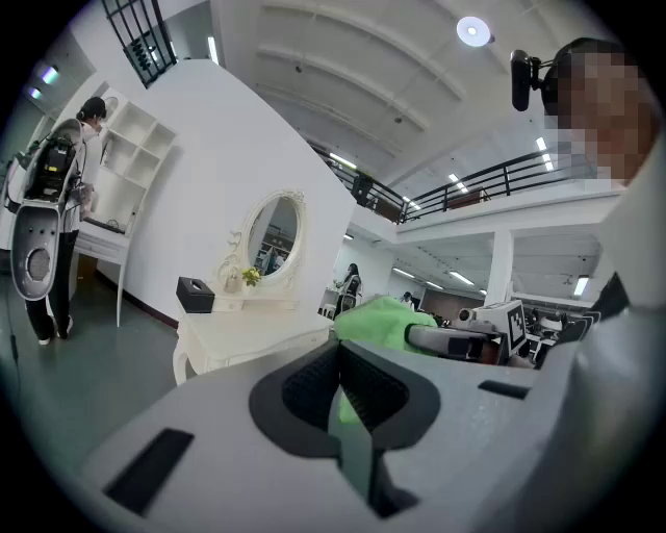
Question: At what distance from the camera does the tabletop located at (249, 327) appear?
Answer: 0.661 m

